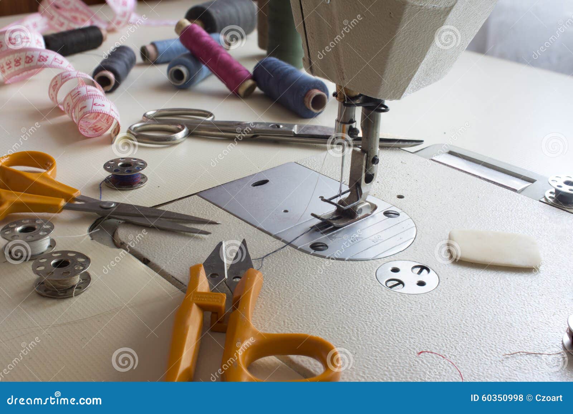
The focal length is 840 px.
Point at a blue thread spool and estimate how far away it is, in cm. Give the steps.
Position in the image: (291, 87)
Opposite edges: (255, 66), (323, 106)
Size in pixels = √((323 - 255)² + (106 - 66)²) = 79 px
Real size ≈ 4.8 cm
Depth = focal length × real size / size in pixels = 840 × 4.8 / 79 = 51.0 cm
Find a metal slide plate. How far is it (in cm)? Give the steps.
Position in the image: (294, 209)
Opposite edges: (198, 193), (409, 243)
Size in pixels = √((409 - 198)² + (243 - 193)²) = 217 px
Real size ≈ 9.8 cm
Depth = focal length × real size / size in pixels = 840 × 9.8 / 217 = 37.9 cm
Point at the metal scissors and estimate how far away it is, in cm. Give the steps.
Position in the image: (235, 130)
Opposite edges: (134, 123), (423, 142)
Size in pixels = √((423 - 134)² + (142 - 123)²) = 290 px
Real size ≈ 15.9 cm
Depth = focal length × real size / size in pixels = 840 × 15.9 / 290 = 46.1 cm
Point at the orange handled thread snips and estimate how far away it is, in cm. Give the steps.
Position in the image: (237, 324)
Opposite edges: (186, 296), (338, 377)
Size in pixels = √((338 - 186)² + (377 - 296)²) = 172 px
Real size ≈ 6.2 cm
Depth = focal length × real size / size in pixels = 840 × 6.2 / 172 = 30.3 cm
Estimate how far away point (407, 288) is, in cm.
33.7
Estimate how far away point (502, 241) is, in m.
0.36
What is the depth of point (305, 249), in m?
0.35
